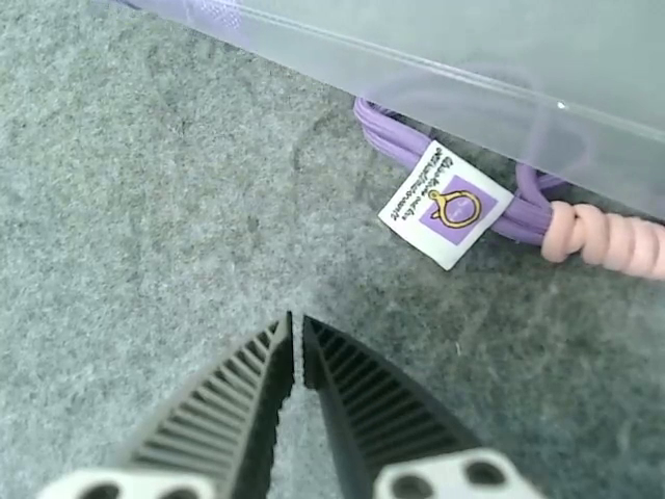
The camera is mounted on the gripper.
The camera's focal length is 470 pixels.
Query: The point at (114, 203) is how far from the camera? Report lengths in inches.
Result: Around 7.2 in
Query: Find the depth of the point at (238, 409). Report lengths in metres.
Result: Around 0.091 m
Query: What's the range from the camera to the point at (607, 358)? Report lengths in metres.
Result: Around 0.137 m
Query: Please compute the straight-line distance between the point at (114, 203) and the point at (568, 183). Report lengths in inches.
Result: Around 6.4 in
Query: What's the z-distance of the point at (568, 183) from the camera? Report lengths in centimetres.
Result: Around 14.6 cm
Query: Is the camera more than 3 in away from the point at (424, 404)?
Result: Yes
